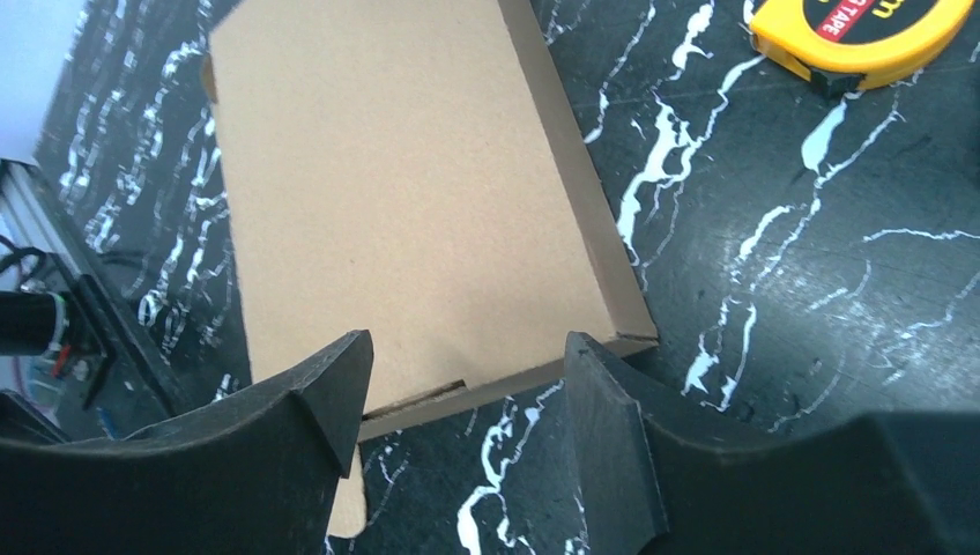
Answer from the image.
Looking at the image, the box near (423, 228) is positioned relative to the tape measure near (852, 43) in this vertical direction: down.
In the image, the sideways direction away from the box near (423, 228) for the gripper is right.
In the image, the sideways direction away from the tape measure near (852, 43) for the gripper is left.
